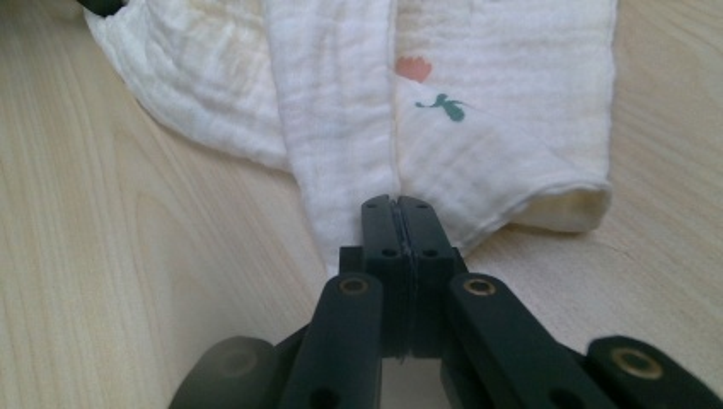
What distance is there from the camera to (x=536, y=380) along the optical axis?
4.8 cm

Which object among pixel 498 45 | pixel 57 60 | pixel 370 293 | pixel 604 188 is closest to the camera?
pixel 370 293

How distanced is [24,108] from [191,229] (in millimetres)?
137

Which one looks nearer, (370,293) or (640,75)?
(370,293)

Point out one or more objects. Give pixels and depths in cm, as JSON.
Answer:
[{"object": "cloth", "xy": [478, 144], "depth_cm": 9.8}]

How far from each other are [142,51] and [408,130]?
14.1 cm

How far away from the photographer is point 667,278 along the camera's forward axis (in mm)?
96

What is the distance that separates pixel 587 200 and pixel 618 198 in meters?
0.028

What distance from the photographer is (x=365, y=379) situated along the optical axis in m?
0.050

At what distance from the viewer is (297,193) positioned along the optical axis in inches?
4.78

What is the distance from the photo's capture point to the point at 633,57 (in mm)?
124

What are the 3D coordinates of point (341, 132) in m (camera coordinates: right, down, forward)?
(-0.006, -0.022, 0.115)

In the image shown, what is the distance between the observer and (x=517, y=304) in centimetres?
6.4

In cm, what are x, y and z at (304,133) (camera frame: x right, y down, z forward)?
(-1.8, -2.3, 11.9)

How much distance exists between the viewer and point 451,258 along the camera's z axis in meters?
0.075

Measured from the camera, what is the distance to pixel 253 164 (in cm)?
14.0

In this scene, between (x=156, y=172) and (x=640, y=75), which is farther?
(x=156, y=172)

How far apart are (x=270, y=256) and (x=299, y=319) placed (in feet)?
0.077
